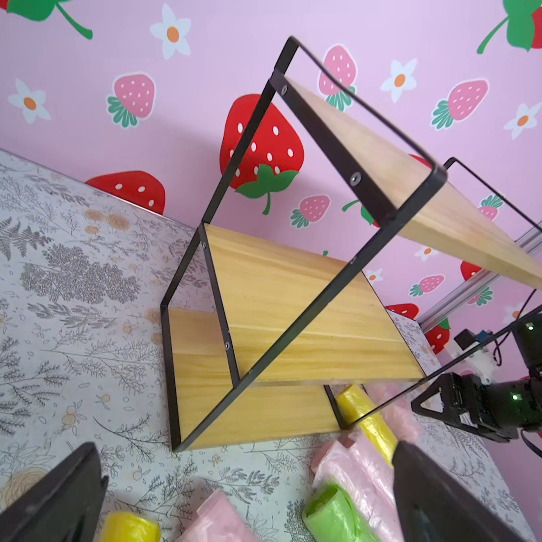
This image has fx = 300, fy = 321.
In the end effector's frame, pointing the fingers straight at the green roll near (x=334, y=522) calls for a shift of 9.6 centimeters to the right and 30.9 centimeters down.
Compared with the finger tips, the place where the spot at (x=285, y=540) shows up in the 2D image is lower.
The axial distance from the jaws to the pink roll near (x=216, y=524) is 9.9 centimeters.
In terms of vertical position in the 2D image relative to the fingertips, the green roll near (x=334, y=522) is further down.
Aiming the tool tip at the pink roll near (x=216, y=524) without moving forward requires 3.5 centimeters to the left and 23.9 centimeters down.
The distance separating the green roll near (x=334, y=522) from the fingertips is 35.1 centimeters.
